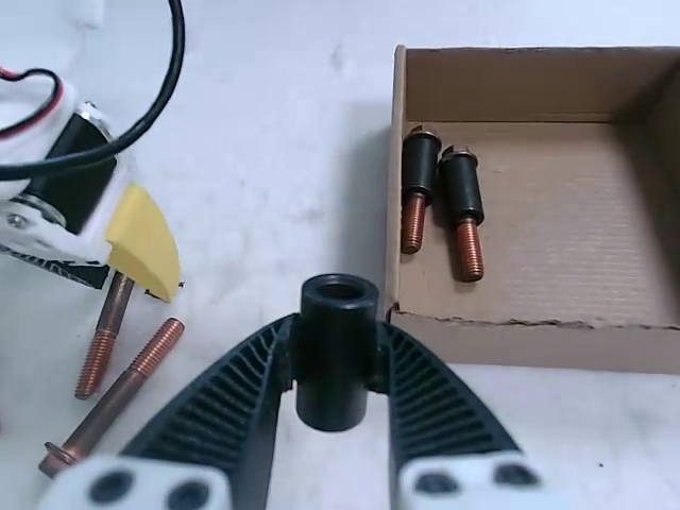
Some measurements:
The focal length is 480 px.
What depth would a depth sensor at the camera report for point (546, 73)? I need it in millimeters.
251 millimeters
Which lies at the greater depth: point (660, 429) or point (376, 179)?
point (376, 179)
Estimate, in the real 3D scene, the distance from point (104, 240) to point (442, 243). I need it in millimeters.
151 millimeters
